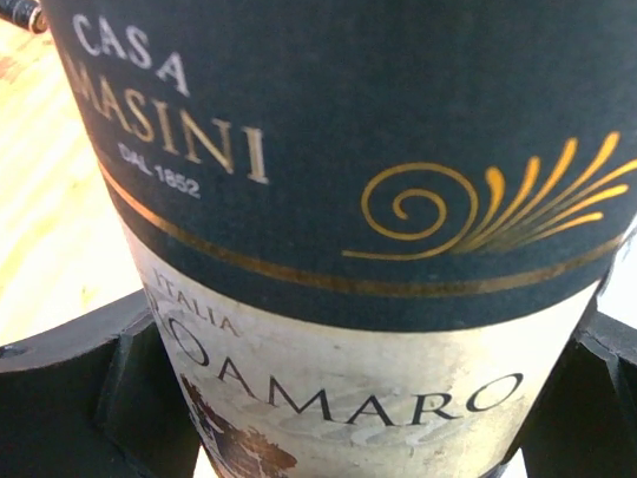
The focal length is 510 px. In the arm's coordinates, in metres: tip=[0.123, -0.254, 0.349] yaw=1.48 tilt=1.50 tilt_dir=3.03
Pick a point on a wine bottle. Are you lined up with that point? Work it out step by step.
Wine bottle: pixel (393, 91)
Where the gripper would land if lowered straight down: (221, 451)
Offset right in the picture ≈ -0.032 m (measured parallel to the ground, though from here the point appears right of the landing spot)
Offset up in the picture ≈ -0.040 m (measured parallel to the ground, though from here the point appears above the landing spot)
Picture right, in the arm's axes = (cos(yaw), sin(yaw)) = (cos(1.48), sin(1.48)) = (0.091, 0.996)
Picture up, in the arm's axes = (-sin(yaw), cos(yaw)) = (-0.996, 0.091)
Move = offset right × picture right + offset up × picture up = -0.032 × (0.091, 0.996) + (-0.040) × (-0.996, 0.091) = (0.037, -0.036) m
Goal = tip + move = (0.123, -0.254) + (0.037, -0.036) = (0.160, -0.290) m
Length of the move = √(0.037² + (-0.036)²) = 0.052 m
Lined up (within 0.02 m)? 0.052 ≥ 0.02, so no
